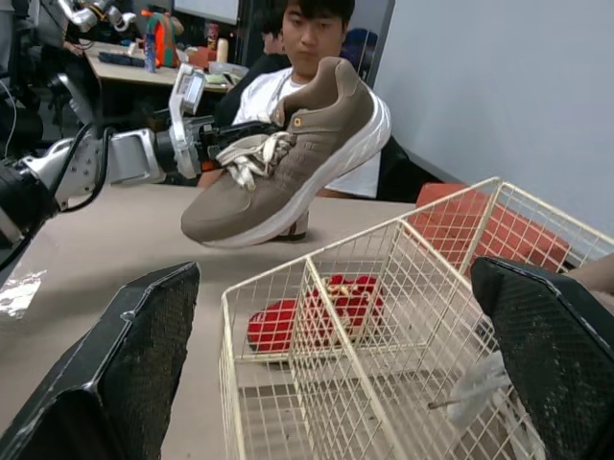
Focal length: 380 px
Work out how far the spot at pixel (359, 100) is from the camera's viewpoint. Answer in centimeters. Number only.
41.2
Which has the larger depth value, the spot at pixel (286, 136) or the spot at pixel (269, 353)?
spot at pixel (286, 136)
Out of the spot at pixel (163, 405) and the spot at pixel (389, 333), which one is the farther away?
spot at pixel (389, 333)
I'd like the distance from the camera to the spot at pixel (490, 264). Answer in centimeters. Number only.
9.3
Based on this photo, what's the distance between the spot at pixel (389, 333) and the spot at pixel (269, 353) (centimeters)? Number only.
13.8
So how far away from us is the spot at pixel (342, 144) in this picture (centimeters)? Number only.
42.0
